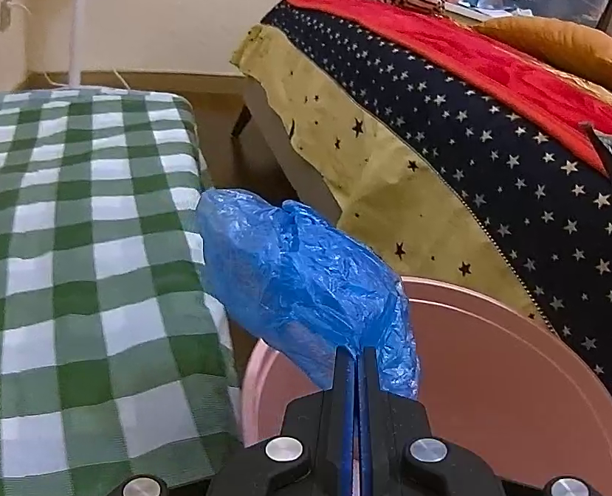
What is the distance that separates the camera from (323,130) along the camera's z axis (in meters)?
0.67

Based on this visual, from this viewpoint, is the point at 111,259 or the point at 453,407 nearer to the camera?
the point at 111,259

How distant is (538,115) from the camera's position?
1.095 ft

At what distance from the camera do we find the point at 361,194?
0.52m

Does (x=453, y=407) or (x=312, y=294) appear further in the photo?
(x=453, y=407)

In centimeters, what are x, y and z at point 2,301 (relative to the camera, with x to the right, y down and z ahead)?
(-17.6, 3.0, 21.9)

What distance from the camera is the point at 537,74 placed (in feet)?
1.44

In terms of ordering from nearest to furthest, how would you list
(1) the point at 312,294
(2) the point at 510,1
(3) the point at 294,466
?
(3) the point at 294,466
(1) the point at 312,294
(2) the point at 510,1

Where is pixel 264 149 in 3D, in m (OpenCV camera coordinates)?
(-0.118, -0.274, 1.255)

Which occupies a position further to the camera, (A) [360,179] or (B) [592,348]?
(A) [360,179]

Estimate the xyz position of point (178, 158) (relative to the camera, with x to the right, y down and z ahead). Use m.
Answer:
(-0.110, -0.076, 0.375)

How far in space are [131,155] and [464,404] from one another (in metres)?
0.35

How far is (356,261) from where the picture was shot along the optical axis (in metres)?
0.14

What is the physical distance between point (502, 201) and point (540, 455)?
0.21 metres

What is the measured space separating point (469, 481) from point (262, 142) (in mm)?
1274

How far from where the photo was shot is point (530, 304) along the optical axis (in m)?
0.33

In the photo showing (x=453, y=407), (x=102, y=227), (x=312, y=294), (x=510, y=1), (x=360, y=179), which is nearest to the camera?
(x=312, y=294)

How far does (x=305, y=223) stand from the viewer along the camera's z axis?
141 millimetres

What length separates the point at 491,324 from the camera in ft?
1.07

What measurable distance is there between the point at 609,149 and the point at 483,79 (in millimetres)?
285

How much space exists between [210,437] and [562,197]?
28.5cm

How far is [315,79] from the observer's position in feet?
2.34

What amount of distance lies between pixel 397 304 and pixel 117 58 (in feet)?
4.98
